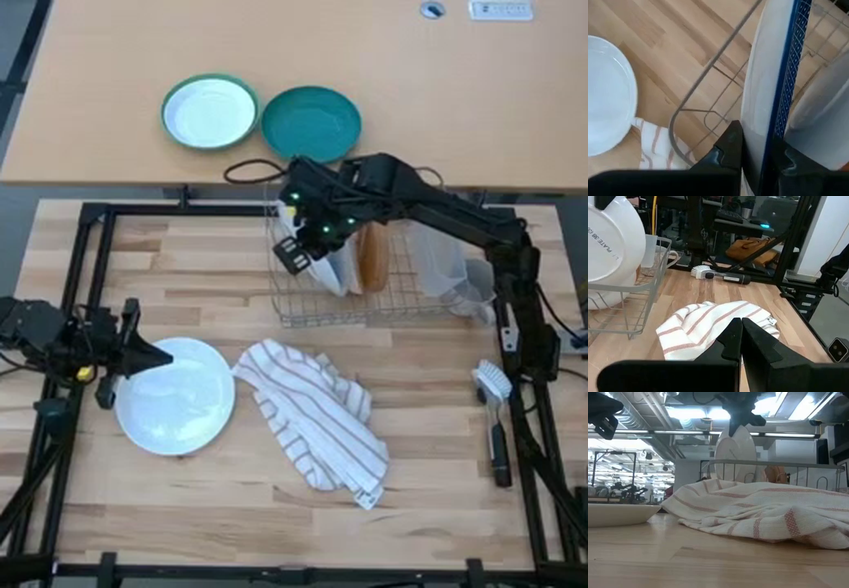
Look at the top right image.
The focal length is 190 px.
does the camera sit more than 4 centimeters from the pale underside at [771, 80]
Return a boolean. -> true
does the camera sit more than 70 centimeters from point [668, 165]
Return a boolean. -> false
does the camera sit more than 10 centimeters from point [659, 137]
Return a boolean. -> true
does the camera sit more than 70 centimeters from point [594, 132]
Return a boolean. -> false
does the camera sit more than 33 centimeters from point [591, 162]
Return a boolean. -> true
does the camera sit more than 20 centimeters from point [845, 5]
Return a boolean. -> true
